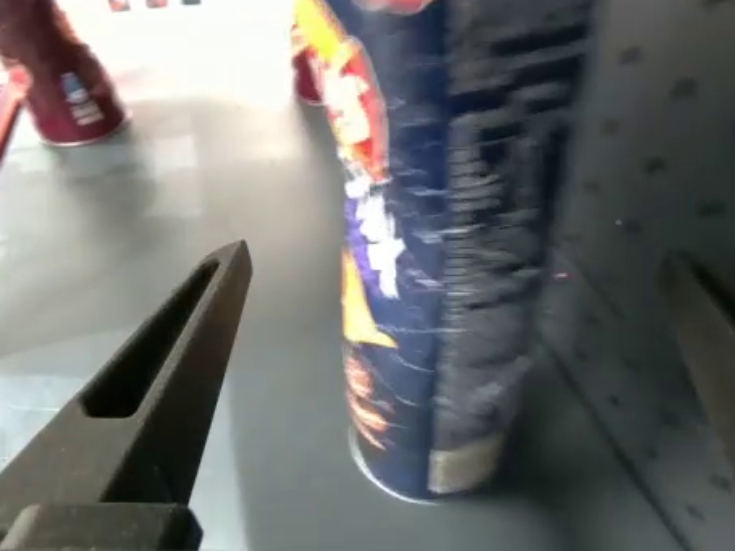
### Estimate how far from the lens the spot at pixel x=223, y=514 is. I need it in cm.
21.7

### What distance separates the spot at pixel x=243, y=121 from the camera (cm)?
44.4

### distance camera the spot at pixel x=412, y=286
I need it in cm.
12.5

### Compute the norm of the vector from the spot at pixel x=412, y=286 to the spot at pixel x=427, y=348. I need it in cm.
2.1

### If I'm looking through this camera, how far away is the spot at pixel x=509, y=487 (cm)?
21.2

### Work out how far the spot at pixel x=270, y=524 is from the camera's viewpoint. I need it in cm.
21.3

### Give me the range from the camera to the spot at pixel x=322, y=354. I need it in cm.
27.1

